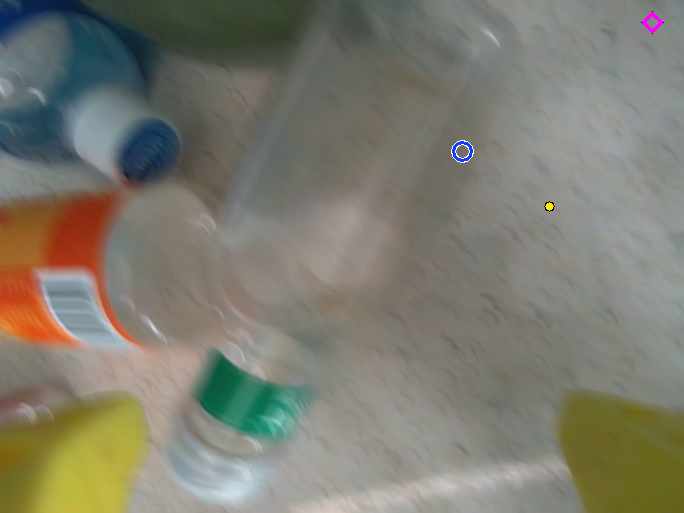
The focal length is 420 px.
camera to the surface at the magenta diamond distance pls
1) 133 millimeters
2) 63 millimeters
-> 1)
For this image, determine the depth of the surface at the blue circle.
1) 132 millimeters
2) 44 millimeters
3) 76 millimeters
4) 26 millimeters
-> 1)
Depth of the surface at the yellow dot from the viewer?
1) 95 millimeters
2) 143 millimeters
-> 2)
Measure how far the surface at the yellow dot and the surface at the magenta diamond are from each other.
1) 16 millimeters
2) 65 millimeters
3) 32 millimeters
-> 2)
